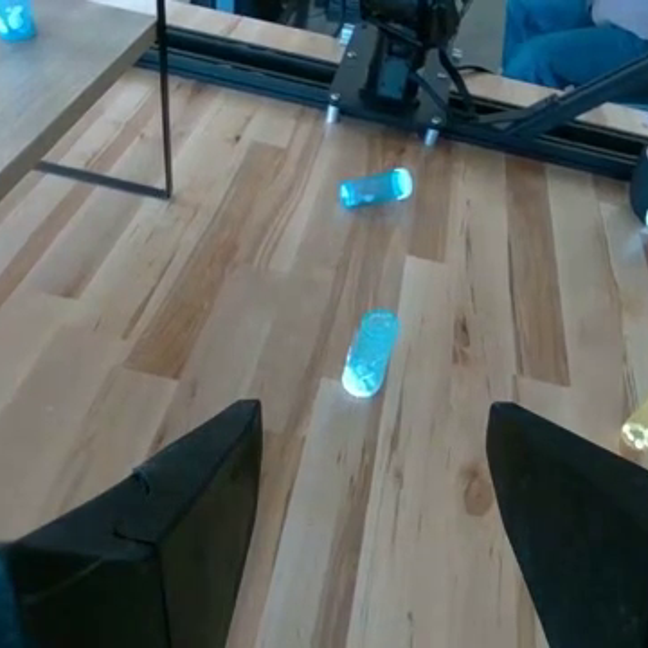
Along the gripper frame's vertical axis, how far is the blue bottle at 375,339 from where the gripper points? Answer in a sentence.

Move the gripper 69mm down.

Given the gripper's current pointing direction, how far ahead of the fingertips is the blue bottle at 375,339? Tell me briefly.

228mm ahead.

